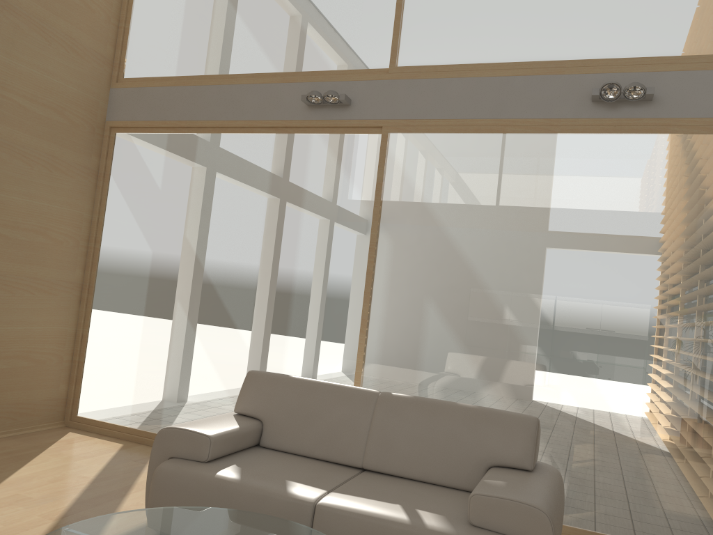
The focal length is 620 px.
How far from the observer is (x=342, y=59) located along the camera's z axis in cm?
475

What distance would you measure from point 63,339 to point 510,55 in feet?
13.9

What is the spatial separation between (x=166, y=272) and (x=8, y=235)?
1190 millimetres

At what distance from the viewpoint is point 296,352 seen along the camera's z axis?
465cm

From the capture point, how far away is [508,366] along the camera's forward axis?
4.07 metres

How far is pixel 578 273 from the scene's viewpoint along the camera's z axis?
156 inches

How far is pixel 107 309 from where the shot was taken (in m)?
5.33

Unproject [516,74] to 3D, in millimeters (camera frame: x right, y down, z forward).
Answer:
(1097, -1326, 4238)

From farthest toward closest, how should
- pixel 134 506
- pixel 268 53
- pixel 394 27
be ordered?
pixel 268 53, pixel 394 27, pixel 134 506

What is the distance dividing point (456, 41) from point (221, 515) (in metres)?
3.46

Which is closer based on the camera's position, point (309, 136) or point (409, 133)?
point (409, 133)

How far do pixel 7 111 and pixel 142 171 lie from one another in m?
1.10

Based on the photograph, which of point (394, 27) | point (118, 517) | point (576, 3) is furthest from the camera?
point (394, 27)

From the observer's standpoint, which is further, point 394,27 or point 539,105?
point 394,27

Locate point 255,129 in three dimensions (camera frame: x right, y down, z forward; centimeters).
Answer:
(-81, -111, 497)

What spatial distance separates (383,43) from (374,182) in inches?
41.7

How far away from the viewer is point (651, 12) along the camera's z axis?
397 centimetres

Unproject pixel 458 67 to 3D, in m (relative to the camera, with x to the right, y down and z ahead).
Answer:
(0.72, -1.42, 4.39)

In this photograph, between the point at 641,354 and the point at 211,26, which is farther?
the point at 211,26

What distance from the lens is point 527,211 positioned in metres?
4.13

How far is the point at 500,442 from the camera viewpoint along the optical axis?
320 cm

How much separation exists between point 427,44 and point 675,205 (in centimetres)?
202

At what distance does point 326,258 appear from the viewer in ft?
15.2
